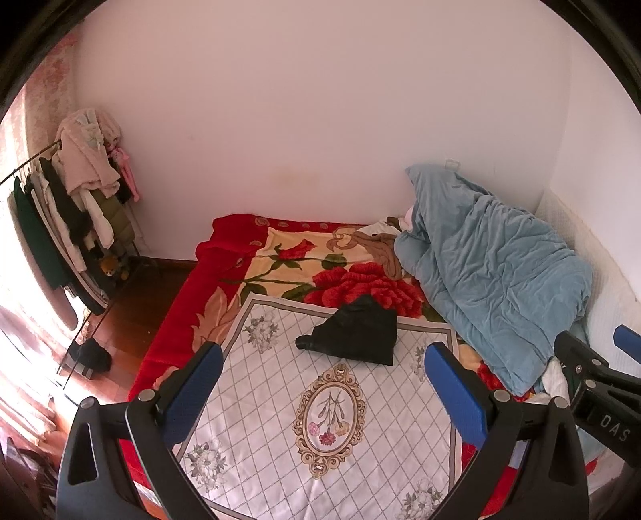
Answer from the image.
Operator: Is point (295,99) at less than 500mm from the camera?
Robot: nope
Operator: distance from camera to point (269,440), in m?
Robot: The camera is 0.558m from point (269,440).
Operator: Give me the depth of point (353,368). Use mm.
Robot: 742mm, roughly.
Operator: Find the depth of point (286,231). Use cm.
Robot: Maybe 129.7cm.
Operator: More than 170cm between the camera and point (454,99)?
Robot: nope
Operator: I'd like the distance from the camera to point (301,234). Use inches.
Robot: Around 49.8in.
